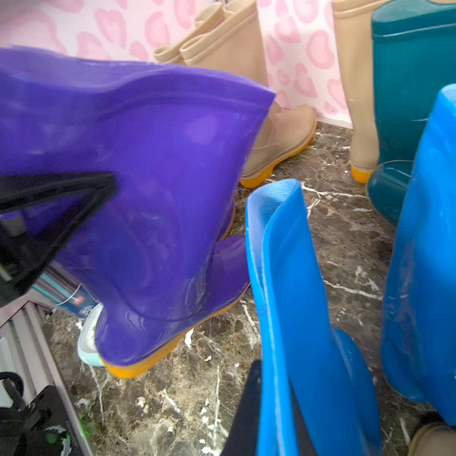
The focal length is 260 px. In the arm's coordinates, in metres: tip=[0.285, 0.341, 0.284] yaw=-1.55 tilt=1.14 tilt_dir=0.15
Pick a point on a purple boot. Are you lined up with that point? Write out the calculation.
Purple boot: at (163, 125)
Going straight down, the gripper lands at: (329, 419)
Offset right in the image ~ -0.055 m
Offset up in the image ~ 0.123 m
Image right, in the arm's axes = (cos(yaw), sin(yaw)) = (cos(-1.55), sin(-1.55)) = (0.021, -1.000)
Image up, in the arm's axes = (-sin(yaw), cos(yaw)) = (1.000, 0.021)
Move = offset right * image right + offset up * image up = -0.055 * (0.021, -1.000) + 0.123 * (1.000, 0.021) = (0.122, 0.058) m
New position = tip + move = (0.285, 0.341) + (0.122, 0.058) = (0.407, 0.399) m
Distance to move = sqrt(0.122**2 + 0.058**2) = 0.135 m
Lined up (within 0.02 m)? 0.135 >= 0.02, so no
